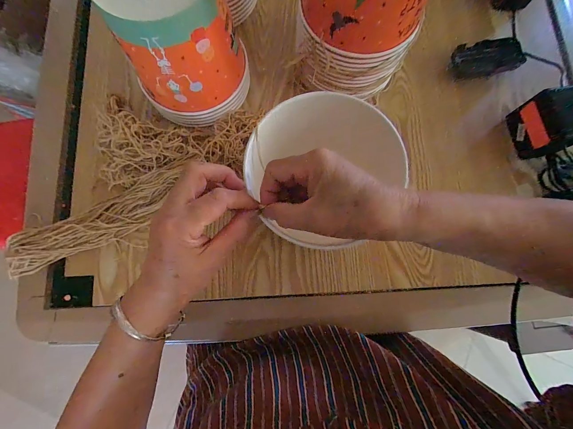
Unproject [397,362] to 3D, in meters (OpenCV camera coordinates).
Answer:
(0.115, 0.155, 0.273)

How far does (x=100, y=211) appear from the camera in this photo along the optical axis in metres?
0.367

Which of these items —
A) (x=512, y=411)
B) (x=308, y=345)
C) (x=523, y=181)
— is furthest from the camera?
(x=523, y=181)

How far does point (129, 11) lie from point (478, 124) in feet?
1.613

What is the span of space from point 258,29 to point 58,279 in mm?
497

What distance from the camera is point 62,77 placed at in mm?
413

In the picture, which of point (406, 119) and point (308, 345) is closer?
point (308, 345)

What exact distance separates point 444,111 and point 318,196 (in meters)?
0.359

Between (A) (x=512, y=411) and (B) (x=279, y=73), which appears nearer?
(A) (x=512, y=411)

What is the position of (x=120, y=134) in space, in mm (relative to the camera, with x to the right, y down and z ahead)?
(-228, -110, 361)

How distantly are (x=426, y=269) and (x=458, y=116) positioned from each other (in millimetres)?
260

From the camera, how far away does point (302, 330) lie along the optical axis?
0.358 metres

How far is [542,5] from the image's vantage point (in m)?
0.460

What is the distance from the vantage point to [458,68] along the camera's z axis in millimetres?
434

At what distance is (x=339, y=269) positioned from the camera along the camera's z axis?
37.6cm

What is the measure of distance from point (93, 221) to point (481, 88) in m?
0.636

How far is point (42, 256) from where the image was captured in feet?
1.176

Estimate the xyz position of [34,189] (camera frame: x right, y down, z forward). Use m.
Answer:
(-0.373, -0.037, 0.388)

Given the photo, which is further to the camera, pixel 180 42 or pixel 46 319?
pixel 46 319

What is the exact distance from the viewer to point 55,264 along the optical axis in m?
0.365

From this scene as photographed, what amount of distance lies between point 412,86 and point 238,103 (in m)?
0.288

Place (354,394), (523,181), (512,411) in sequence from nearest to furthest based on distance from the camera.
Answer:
(512,411) → (354,394) → (523,181)

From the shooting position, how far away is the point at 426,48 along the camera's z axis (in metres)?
0.441
